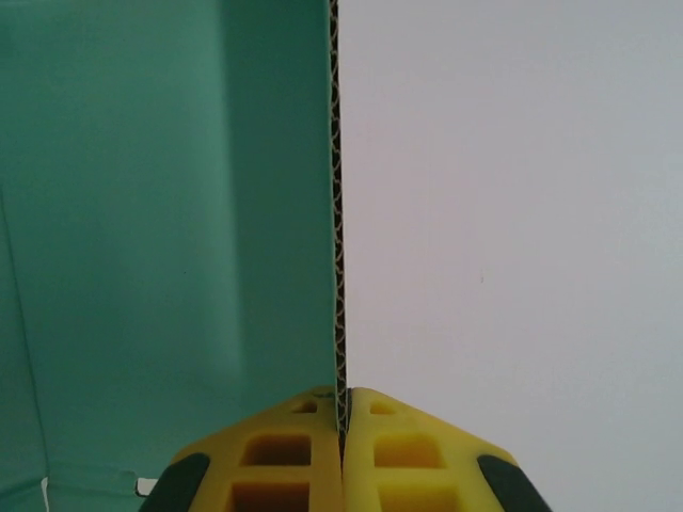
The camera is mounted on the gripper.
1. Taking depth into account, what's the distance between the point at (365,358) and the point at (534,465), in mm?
193mm
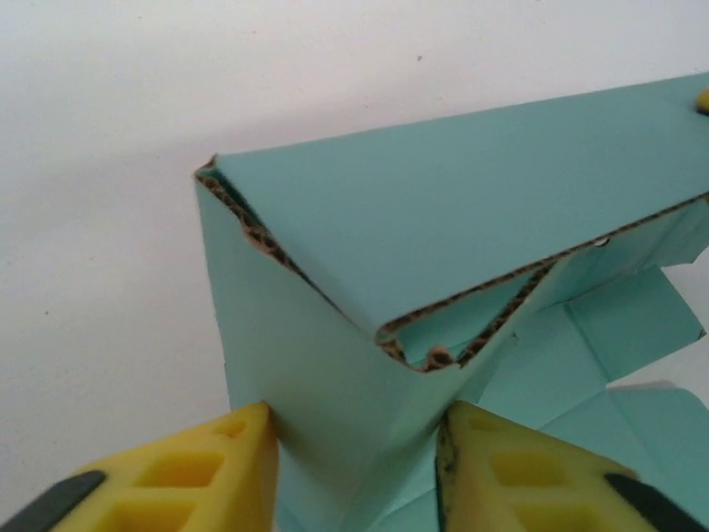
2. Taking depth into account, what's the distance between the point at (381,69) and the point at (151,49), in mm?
110mm
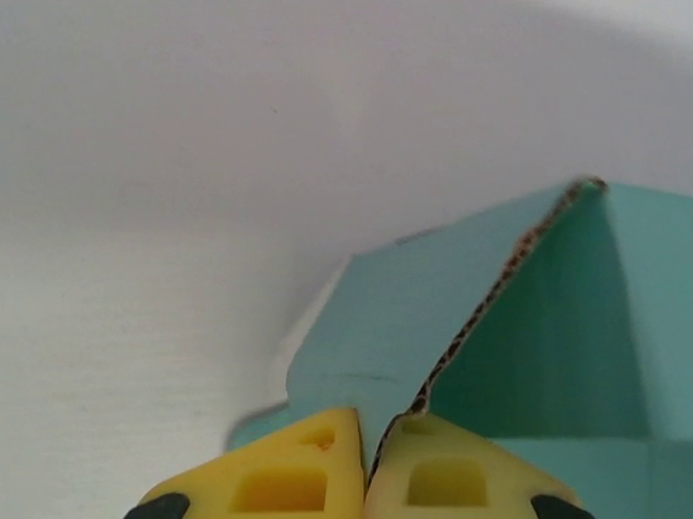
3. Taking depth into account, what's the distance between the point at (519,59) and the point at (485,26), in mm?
19mm
